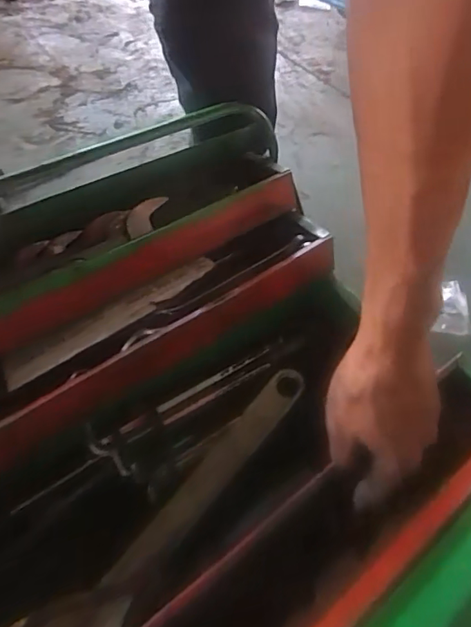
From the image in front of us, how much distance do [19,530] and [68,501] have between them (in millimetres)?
40

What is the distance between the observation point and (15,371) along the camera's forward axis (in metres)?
0.487

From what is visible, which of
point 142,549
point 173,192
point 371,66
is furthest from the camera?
point 173,192

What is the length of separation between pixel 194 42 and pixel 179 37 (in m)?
0.016

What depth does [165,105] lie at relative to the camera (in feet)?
3.276

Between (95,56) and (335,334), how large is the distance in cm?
88.2

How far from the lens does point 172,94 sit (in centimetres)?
102.4

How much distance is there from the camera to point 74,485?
1.752 ft

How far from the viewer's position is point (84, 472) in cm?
53.8

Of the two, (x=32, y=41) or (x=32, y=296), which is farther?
(x=32, y=41)

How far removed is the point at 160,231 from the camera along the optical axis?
51.8cm

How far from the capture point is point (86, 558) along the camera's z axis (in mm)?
532

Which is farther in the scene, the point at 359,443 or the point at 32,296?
the point at 32,296

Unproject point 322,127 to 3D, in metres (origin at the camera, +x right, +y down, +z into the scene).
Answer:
(0.175, -0.373, 0.960)

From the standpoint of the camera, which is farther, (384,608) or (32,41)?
(32,41)

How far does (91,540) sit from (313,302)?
30.8 cm

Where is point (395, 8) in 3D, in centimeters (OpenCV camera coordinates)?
(7.0, -13.5, 19.8)

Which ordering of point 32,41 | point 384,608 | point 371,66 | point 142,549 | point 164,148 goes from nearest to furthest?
point 371,66, point 384,608, point 142,549, point 164,148, point 32,41

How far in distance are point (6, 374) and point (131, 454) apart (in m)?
0.128

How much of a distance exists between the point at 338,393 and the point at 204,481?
22.9 cm

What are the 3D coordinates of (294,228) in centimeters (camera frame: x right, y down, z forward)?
(6.9, -9.9, 57.1)

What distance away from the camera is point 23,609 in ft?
1.660

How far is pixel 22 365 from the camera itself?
49.1 cm
